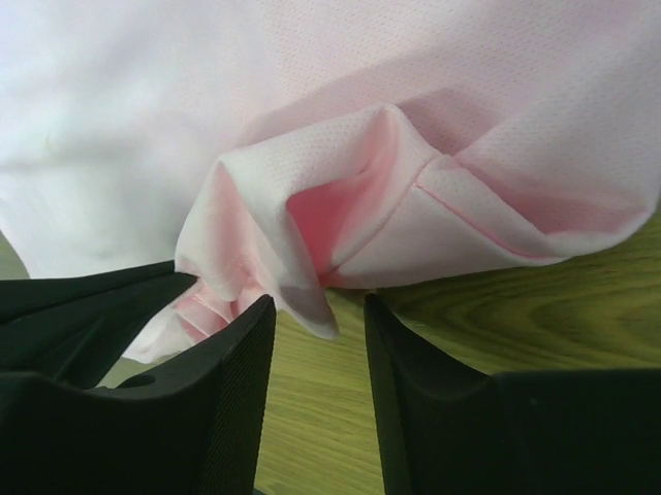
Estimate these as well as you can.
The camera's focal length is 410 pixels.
> What's the depth to the spot at pixel (66, 41) in cm?
Looks like 19.1 centimeters.
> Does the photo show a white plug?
no
> How far off is the spot at pixel (255, 44) from whoever took this picture in cm?
The camera is 12.9 centimeters from the spot at pixel (255, 44).
